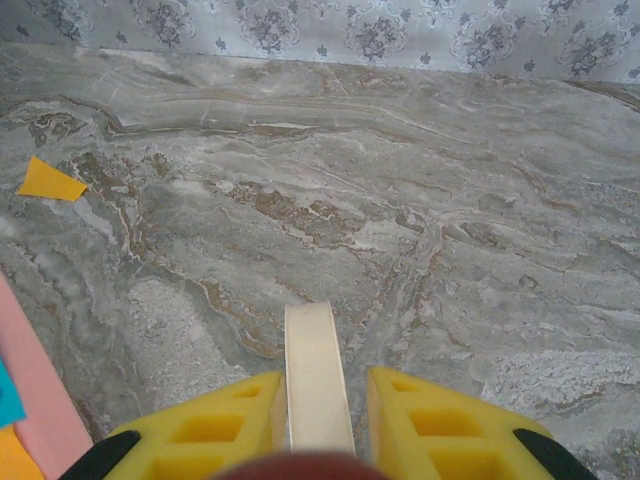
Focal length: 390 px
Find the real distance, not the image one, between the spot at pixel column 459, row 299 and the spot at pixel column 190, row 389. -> 20.4 cm
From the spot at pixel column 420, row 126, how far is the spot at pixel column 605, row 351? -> 25.2 cm
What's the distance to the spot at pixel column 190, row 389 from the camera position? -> 26.0 cm
